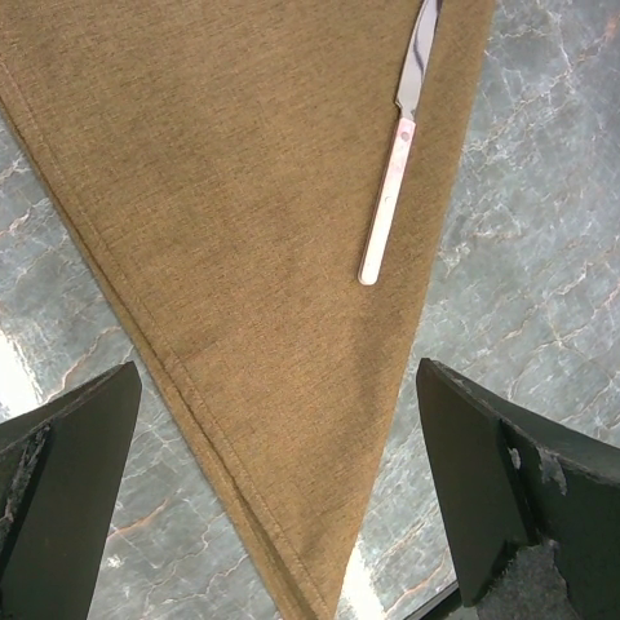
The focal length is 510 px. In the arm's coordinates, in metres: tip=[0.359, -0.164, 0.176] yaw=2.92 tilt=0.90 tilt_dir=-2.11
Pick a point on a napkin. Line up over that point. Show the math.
Napkin: at (249, 233)
Where the gripper would land: (180, 333)
Error right in the image ≈ 0.044 m
Error up in the image ≈ 0.061 m
Image right, in the arm's axes = (cos(yaw), sin(yaw)) = (cos(2.92), sin(2.92)) = (-0.976, 0.220)
Image up, in the arm's axes = (-sin(yaw), cos(yaw)) = (-0.220, -0.976)
Move = error right * image right + error up * image up = 0.044 * (-0.976, 0.220) + 0.061 * (-0.220, -0.976) = (-0.056, -0.050) m
Goal = tip + move = (0.359, -0.164) + (-0.056, -0.050) = (0.303, -0.214) m
Length of the move = sqrt((-0.056)^2 + (-0.050)^2) = 0.075 m
Lined up already (within 0.02 m)? 0.075 >= 0.02, so no
